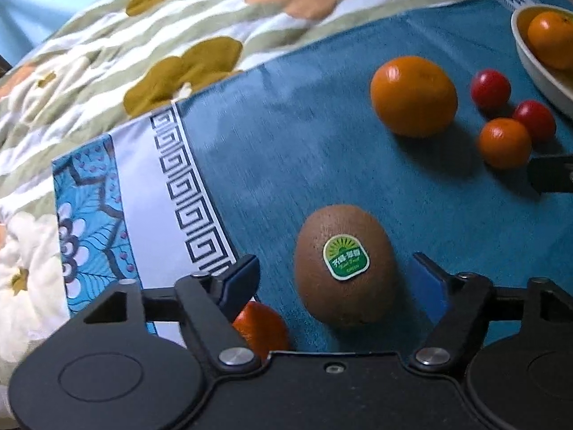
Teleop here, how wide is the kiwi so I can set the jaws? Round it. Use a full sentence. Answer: The physical width of the kiwi comes out to 5 centimetres.
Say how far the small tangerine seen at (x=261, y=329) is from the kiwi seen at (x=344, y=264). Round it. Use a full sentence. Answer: Measured in 3D, the distance from the small tangerine to the kiwi is 5 centimetres.
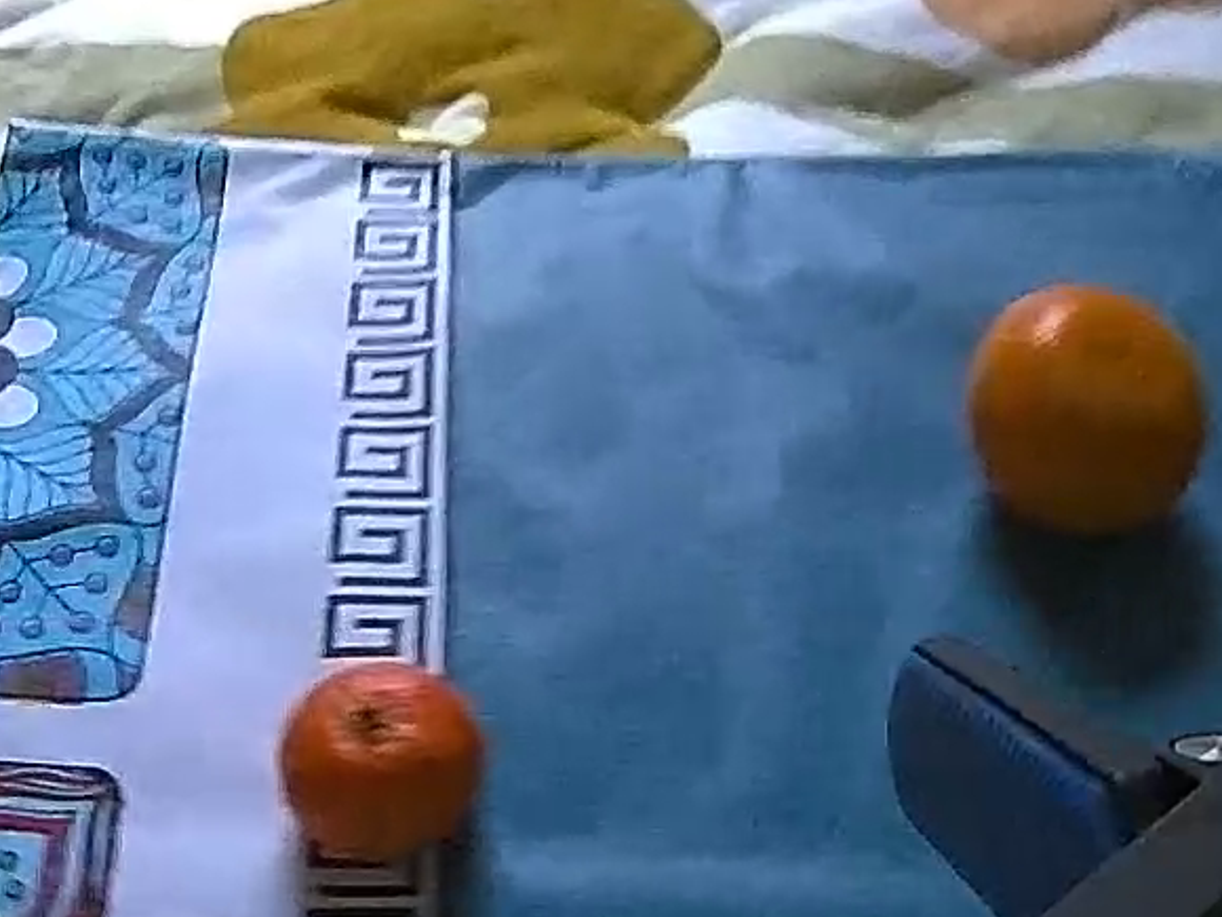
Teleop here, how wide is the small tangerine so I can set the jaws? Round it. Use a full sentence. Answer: The physical width of the small tangerine comes out to 4 centimetres.
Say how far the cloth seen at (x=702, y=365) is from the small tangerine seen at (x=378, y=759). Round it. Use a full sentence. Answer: Measured in 3D, the distance from the cloth to the small tangerine is 15 centimetres.
